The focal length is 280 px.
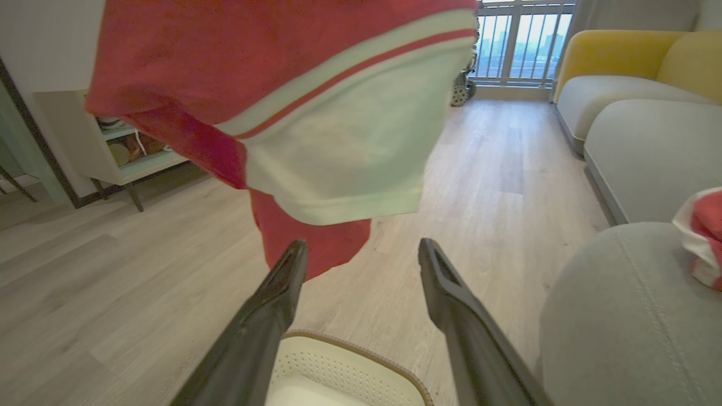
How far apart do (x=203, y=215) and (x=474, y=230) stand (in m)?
1.08

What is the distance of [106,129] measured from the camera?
3.890 ft

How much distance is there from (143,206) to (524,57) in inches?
151.68

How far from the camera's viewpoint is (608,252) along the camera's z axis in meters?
0.40

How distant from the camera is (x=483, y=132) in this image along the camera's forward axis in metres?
2.08

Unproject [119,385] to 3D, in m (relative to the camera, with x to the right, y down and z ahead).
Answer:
(-0.506, 0.381, 0.574)

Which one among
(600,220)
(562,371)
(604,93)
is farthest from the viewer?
(604,93)

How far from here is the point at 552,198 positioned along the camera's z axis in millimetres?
1191

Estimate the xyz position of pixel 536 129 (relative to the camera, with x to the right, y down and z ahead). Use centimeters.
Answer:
(132.5, -55.7, 210.4)

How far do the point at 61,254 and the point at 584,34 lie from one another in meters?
3.42

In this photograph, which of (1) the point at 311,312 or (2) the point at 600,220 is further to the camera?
(2) the point at 600,220

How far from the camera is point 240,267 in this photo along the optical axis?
886 millimetres

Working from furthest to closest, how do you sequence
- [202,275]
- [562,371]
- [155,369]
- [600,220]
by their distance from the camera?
[600,220] → [202,275] → [155,369] → [562,371]

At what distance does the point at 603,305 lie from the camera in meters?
0.34

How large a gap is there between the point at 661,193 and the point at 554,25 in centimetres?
319.5

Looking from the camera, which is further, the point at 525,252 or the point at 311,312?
the point at 525,252

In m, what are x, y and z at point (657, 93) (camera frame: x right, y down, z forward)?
(1.457, -0.543, 1.327)

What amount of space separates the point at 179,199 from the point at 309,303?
3.189 feet

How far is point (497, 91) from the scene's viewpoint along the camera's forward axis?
3.29 metres

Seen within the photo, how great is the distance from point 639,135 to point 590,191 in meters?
0.38

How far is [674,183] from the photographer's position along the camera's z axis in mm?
658

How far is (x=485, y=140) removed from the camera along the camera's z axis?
6.260 feet

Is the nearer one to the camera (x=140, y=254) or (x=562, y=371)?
(x=562, y=371)
